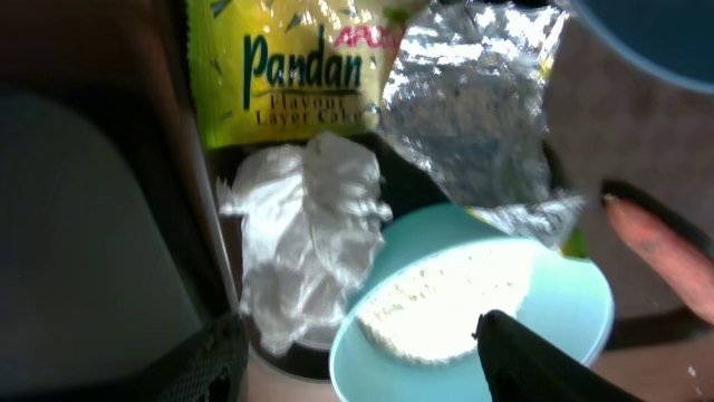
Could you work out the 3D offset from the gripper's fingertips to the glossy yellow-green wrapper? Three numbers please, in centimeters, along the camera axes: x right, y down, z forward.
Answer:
-2.2, -8.3, 2.8
